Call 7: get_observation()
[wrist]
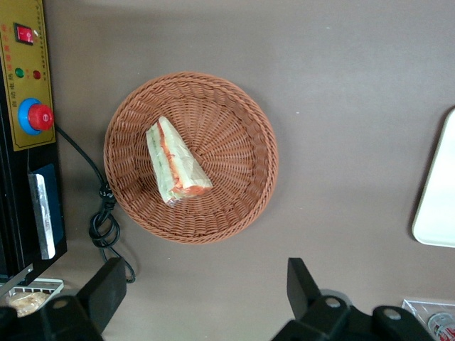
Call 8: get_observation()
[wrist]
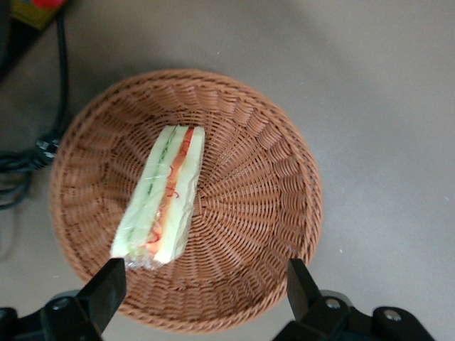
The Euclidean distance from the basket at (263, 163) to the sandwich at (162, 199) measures 13 cm.
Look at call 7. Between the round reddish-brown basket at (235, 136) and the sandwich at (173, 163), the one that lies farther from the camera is the round reddish-brown basket.
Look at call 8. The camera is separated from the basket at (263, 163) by 32 cm.
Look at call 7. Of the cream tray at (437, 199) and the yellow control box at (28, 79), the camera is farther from the cream tray.
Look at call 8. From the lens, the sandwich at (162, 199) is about 25 cm away.
